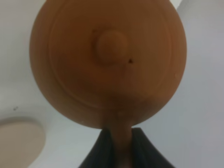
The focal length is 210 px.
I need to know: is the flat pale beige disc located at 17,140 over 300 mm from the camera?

No

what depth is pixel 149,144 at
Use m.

Approx. 0.095 m

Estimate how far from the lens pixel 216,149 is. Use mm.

Approx. 385 mm

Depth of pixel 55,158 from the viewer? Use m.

Approx. 0.351 m

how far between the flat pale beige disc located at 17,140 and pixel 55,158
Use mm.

Approx. 108 mm

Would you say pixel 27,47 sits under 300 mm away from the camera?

Yes

